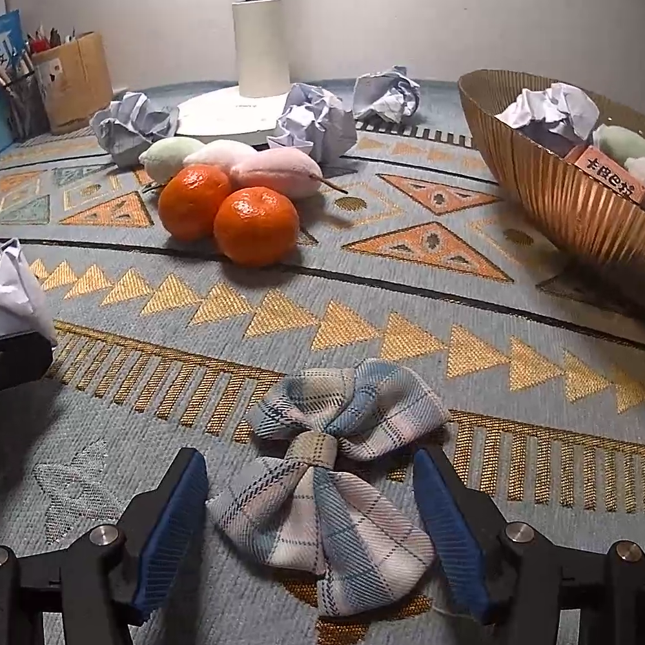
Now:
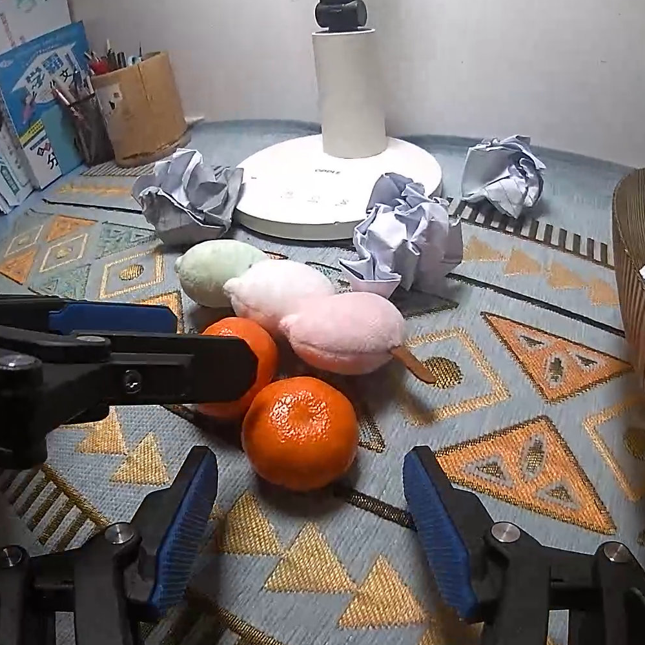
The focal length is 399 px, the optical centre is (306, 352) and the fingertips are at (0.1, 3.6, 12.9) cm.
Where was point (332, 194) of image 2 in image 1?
[253, 116]
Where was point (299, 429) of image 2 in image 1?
[258, 207]
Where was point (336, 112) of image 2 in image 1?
[251, 64]
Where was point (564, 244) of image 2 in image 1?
[439, 138]
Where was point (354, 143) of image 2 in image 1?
[266, 86]
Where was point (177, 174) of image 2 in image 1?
[126, 113]
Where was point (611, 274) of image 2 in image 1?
[478, 153]
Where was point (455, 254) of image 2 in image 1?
[351, 135]
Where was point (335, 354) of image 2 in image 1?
[275, 172]
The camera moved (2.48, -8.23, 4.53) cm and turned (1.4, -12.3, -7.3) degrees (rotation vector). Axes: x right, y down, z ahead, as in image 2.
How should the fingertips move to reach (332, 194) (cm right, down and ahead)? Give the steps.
Match in image 1: (253, 116)
Lens distortion: too large to triangulate
Estimated depth ≈ 23.9 cm
Right of the camera ≈ 1.6 cm
Down from the camera ≈ -10.1 cm
From the fingertips = (right, down, depth) - fingertips = (1.6, -10.1, 23.9) - (0.1, 3.6, 12.9) = (1.5, -13.7, 11.0) cm
Is that point where the fingertips would close? no
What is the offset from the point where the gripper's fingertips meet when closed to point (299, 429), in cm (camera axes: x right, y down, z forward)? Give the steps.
Match in image 1: (258, 207)
Lens distortion: small
Corrected for the turn = (258, 207) rotated by (-1.4, 12.3, 7.3) degrees = (362, 218)
Parallax in y = 218 - 429 = -211 px
Pixels from centre = 218 - 352 = -134 px
Depth = (focal length * move down - pixels from centre * move ahead) / parallax = (399 * (-8.23) - (-134) * 4.53) / (-211) = (-3283.77 - (-607.02)) / (-211) = -2676.75 / (-211) = 12.7 cm
Right of the camera = (x - centre x) * depth / focal length = (299 - 306) * 12.7 / 399 = -0.2 cm
Down from the camera = (y - centre y) * depth / focal length = (429 - 352) * 12.7 / 399 = 2.5 cm
From the fingertips = (right, down, depth) - fingertips = (-0.2, 2.5, 12.7) - (0.1, 3.6, 12.9) = (-0.3, -1.1, -0.2) cm
Is that point where the fingertips would close? maybe
